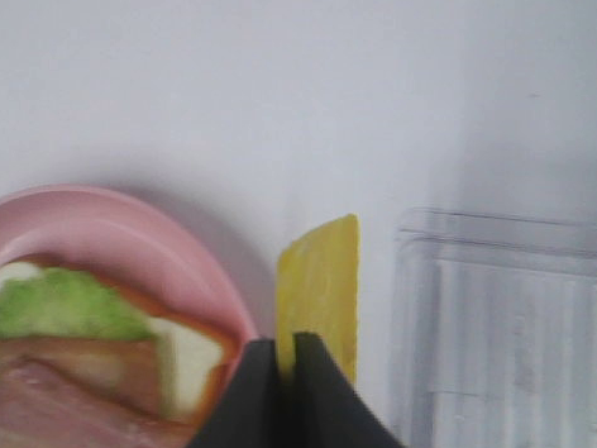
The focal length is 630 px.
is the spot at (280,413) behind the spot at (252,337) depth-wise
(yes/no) No
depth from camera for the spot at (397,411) Approx. 29.0 centimeters
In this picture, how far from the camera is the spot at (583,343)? Approx. 27.9 centimeters
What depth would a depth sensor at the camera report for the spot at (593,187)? Approx. 28.3 centimeters
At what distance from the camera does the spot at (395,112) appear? Approx. 30.2 centimeters
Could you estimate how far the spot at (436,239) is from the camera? Approx. 29.3 centimeters
